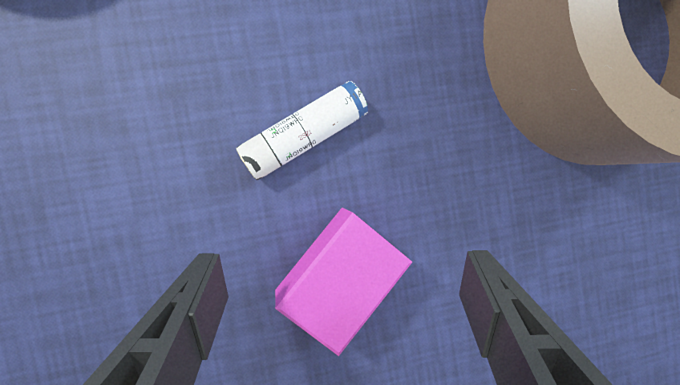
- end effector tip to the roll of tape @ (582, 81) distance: 9.7 cm
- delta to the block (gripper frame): Left by 0.1 cm, down by 1.5 cm, forward by 1.3 cm
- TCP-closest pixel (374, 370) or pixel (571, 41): Pixel (374, 370)
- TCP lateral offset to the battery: Left by 1.4 cm
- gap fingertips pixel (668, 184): 17.0 cm
